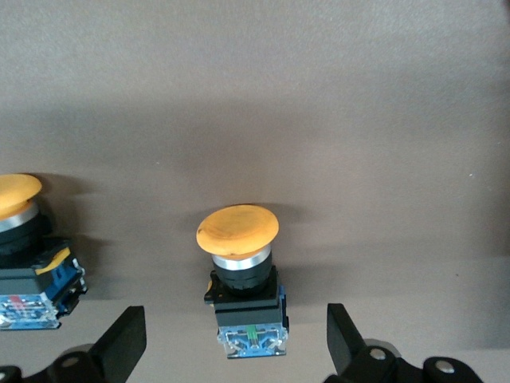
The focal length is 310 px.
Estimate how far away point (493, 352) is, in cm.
19.5
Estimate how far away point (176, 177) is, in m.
0.157
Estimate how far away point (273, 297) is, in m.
0.149
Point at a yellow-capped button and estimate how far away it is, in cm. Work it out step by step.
Pixel: (236, 230)
Opposite edges: (202, 248), (273, 213)
Span in pixels = sqrt((273 - 202)^2 + (248 - 213)^2) = 79 px
Actual span: about 3.7 cm
Distance from the camera = focal length * actual span / span in pixels = 310 * 3.7 / 79 = 14.5 cm
